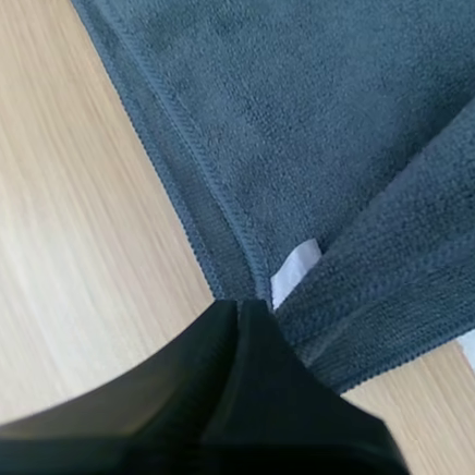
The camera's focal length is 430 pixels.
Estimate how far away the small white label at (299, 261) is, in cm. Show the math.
Real span ≈ 2.8 cm
Opposite edges: (271, 296), (316, 242)
Span in pixels = √((316 − 271)² + (296 − 242)²) = 70 px
Depth = focal length × real span ÷ span in pixels = 430 × 2.8 ÷ 70 = 17.2 cm
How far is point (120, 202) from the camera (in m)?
0.18
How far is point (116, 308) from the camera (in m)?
0.18
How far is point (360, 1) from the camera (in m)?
0.16
